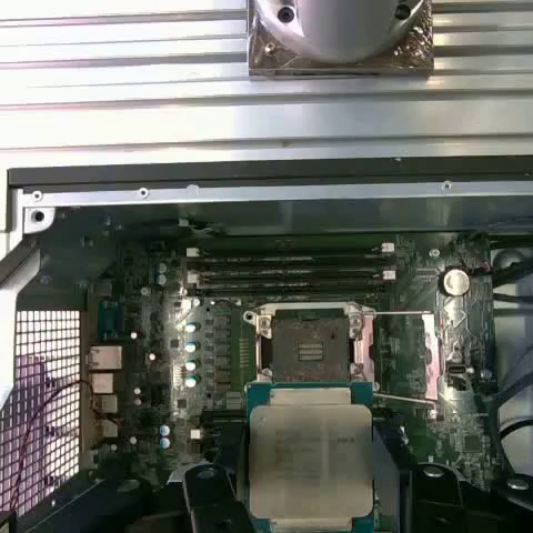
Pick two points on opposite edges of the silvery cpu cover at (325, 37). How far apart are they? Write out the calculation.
Real span ≈ 15.6 cm
Opposite edges: (249, 37), (432, 37)
Apparent span = 432 - 249 = 183 px
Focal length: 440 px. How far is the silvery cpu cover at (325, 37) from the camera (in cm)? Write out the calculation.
Distance from the camera = focal length · real span / apparent span = 440 · 15.6 / 183 = 37.5 cm
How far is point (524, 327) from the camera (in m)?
0.353
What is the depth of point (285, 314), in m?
0.341
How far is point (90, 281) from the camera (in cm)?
29.2
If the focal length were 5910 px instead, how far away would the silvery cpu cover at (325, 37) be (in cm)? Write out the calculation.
Distance from the camera = focal length · real span / apparent span = 5910 · 15.6 / 183 = 503.8 cm
